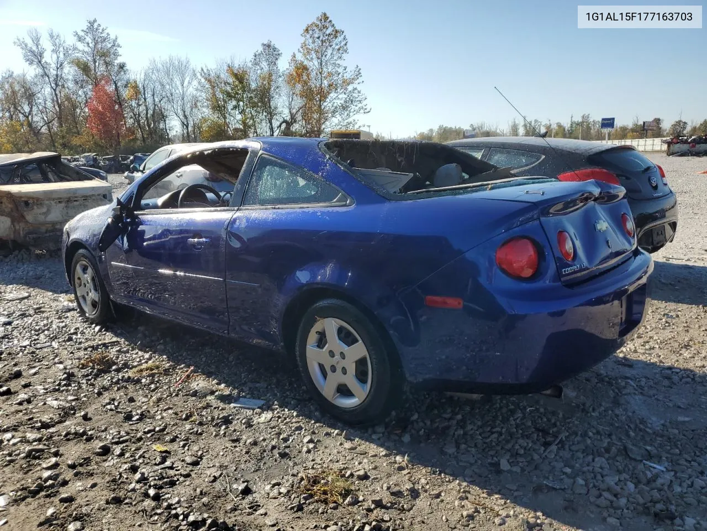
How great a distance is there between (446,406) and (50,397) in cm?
256

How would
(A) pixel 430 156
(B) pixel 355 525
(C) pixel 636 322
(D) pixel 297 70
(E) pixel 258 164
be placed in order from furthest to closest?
(D) pixel 297 70, (A) pixel 430 156, (E) pixel 258 164, (C) pixel 636 322, (B) pixel 355 525

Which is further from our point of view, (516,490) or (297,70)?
(297,70)

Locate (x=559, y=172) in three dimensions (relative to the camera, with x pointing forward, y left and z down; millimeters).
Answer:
(5430, -2097, -946)

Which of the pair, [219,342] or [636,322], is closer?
[636,322]

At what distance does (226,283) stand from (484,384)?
5.79ft

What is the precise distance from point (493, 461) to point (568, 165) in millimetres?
3769

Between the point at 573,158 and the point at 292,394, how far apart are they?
12.7 ft

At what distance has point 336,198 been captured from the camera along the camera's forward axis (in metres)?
2.97

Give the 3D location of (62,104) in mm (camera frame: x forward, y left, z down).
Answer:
(57219, 31146, -17185)

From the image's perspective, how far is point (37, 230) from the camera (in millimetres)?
8234

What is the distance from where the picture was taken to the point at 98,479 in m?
2.56

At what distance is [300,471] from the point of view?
8.48 ft

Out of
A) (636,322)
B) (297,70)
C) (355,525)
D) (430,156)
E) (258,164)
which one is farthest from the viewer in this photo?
(297,70)

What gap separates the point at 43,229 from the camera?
8.27m

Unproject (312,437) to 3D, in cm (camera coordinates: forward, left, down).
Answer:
(290, 22, 93)

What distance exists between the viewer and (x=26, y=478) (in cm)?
258

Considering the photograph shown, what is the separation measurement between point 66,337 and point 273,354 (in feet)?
6.59

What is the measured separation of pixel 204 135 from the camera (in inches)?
1662

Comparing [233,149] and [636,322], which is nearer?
[636,322]

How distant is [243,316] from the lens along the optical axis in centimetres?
341

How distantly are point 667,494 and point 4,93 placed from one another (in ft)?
232

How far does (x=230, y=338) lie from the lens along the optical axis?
3.63 m
